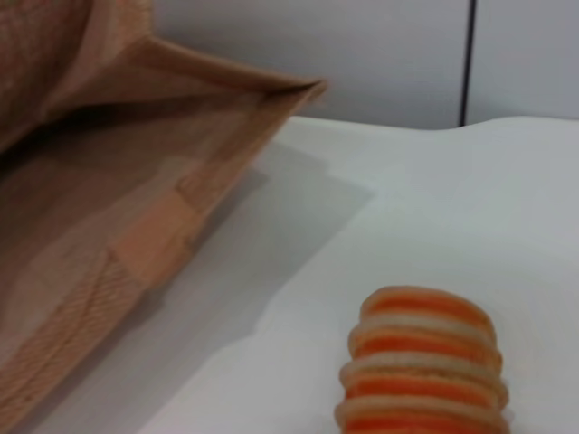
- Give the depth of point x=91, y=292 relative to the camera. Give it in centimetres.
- I'd say 22.6 cm.
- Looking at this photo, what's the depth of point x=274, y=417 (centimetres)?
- The depth is 22.4 cm.
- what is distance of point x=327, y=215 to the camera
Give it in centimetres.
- I'd estimate 30.2 cm.
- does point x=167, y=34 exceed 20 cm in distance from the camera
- yep
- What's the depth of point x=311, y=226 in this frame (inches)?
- It's 11.7 in away.
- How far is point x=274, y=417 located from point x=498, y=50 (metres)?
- Looks like 0.238 m.
